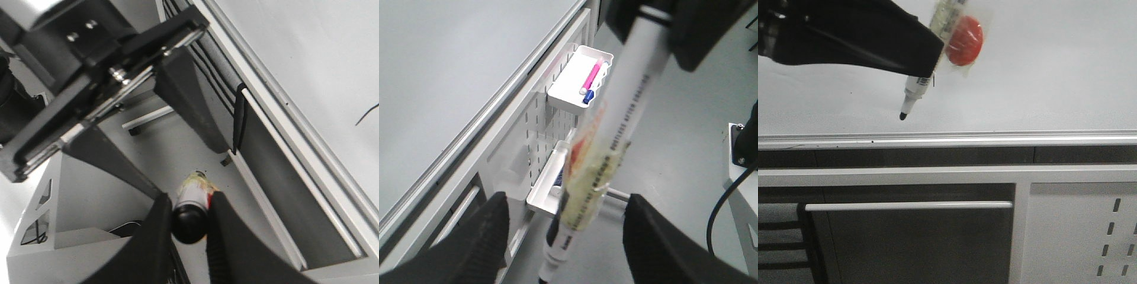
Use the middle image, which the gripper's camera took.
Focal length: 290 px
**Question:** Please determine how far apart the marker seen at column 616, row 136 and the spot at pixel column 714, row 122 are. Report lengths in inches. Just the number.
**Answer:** 62.2

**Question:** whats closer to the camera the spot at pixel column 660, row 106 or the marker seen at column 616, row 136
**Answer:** marker seen at column 616, row 136

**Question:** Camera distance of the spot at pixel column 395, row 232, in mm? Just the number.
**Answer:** 268

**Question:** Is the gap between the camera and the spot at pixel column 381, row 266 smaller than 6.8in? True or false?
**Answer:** false

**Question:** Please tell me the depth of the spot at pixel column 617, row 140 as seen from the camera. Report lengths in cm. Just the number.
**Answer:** 10.8

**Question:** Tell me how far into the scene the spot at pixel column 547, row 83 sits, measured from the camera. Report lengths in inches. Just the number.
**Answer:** 21.5

